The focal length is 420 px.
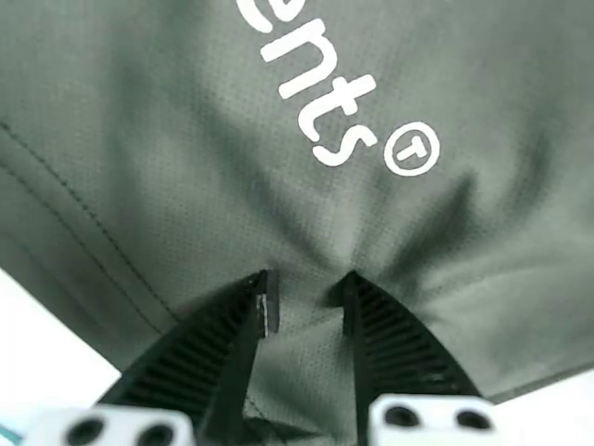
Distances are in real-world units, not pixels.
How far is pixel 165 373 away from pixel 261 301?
3.3 cm

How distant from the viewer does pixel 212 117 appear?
0.337 feet

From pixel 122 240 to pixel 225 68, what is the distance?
0.054 metres

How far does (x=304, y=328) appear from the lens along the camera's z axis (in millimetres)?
133

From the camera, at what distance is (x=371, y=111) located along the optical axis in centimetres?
10.5

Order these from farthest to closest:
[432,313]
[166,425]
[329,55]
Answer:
[432,313] > [329,55] > [166,425]

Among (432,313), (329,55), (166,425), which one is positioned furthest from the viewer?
(432,313)

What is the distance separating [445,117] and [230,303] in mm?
72

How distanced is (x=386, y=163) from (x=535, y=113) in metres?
0.038

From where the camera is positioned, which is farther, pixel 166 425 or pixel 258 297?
pixel 258 297

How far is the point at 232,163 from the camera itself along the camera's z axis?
10.9 centimetres

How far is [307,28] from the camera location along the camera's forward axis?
9.4cm

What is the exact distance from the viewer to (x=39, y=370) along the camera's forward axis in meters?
0.129

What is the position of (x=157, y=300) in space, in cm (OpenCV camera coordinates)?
(-3.8, 2.4, 12.4)

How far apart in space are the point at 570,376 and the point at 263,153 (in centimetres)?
12.3

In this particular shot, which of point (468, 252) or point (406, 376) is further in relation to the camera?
point (468, 252)

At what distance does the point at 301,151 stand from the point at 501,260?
0.066 m

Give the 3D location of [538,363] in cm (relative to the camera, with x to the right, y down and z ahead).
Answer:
(8.0, 4.6, 13.4)

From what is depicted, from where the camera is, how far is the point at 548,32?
9.5cm

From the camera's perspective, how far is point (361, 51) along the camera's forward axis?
9.7 cm

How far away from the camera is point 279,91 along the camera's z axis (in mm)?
101

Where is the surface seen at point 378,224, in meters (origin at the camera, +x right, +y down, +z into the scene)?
(0.026, 0.002, 0.120)

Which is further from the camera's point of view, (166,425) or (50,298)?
(50,298)
